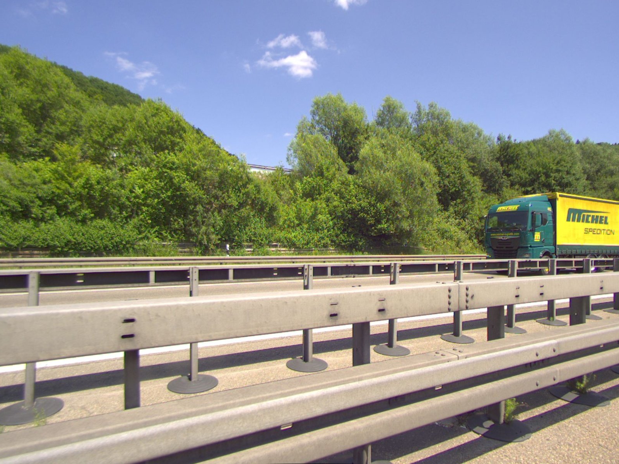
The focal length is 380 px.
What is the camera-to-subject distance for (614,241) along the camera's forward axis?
22.1m

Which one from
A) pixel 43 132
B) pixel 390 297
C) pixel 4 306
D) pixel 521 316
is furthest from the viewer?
pixel 43 132

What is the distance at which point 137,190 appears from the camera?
20.3 metres

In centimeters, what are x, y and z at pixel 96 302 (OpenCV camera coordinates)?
(-469, 150, 846)

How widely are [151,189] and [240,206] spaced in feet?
16.6

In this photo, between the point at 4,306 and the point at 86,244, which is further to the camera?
the point at 86,244

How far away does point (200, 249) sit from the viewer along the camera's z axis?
869 inches

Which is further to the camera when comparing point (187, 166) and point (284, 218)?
point (284, 218)

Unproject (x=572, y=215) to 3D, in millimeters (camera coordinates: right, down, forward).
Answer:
(13836, -838, 19804)

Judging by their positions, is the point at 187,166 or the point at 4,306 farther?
the point at 187,166

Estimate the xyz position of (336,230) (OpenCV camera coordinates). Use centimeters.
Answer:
(191, -10, 2735)

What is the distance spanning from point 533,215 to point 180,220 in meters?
19.6

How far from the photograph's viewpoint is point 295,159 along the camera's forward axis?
35.8 meters

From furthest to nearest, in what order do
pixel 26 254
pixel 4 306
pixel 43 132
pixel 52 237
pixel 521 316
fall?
pixel 43 132
pixel 52 237
pixel 26 254
pixel 4 306
pixel 521 316

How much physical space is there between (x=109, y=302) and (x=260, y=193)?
16.3 metres

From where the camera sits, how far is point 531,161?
45117mm

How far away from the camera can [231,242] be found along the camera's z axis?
2306cm

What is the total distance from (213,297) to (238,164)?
15.0m

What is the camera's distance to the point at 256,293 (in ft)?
33.4

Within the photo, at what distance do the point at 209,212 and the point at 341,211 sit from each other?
959cm

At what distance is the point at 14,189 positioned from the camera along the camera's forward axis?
17893 millimetres

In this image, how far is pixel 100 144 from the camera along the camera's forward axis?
2405 centimetres

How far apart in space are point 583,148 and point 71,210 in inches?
2619
